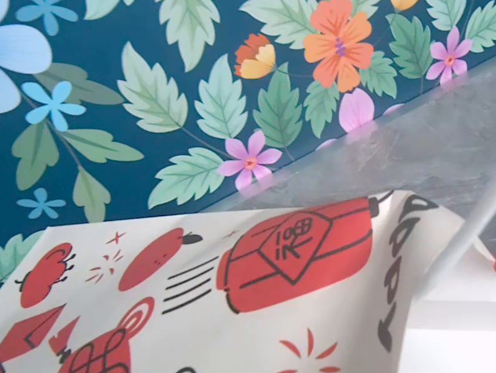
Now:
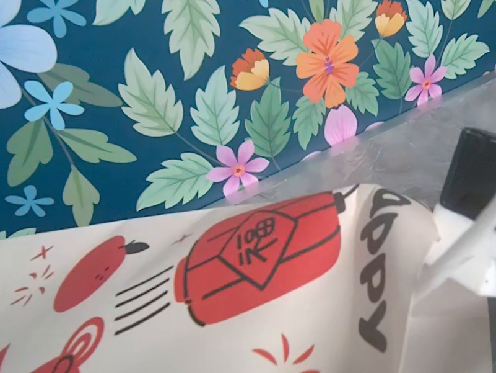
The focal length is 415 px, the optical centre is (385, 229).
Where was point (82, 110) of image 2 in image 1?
[83, 109]
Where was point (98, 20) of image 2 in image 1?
[90, 14]
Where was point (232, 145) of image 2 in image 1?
[241, 137]
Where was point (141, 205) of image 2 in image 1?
[153, 202]
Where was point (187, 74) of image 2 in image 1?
[188, 66]
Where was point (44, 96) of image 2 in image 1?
[43, 97]
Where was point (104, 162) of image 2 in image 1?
[111, 161]
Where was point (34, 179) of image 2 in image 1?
[43, 182]
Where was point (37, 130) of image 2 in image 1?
[40, 132]
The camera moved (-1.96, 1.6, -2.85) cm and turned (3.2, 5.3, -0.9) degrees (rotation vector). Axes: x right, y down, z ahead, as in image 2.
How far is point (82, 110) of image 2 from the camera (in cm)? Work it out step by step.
In image 1: (83, 109)
Lens distortion: small, but non-square pixels can throw off triangulation
Depth by eye ≈ 33.5 cm
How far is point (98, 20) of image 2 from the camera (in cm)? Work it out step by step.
In image 1: (90, 14)
Lens distortion: small, but non-square pixels can throw off triangulation
Depth by eye ≈ 31.1 cm
